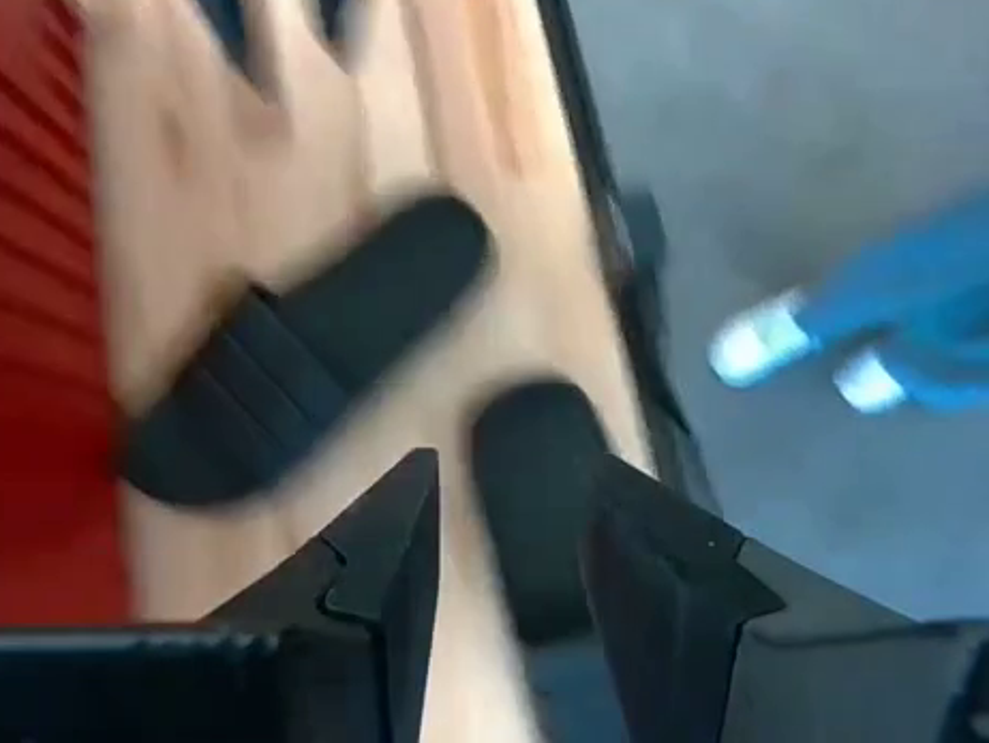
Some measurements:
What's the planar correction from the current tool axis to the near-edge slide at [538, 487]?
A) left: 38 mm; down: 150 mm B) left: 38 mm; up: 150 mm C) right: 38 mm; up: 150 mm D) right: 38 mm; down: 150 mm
D)
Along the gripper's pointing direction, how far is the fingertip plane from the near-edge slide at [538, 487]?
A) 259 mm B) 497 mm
A)
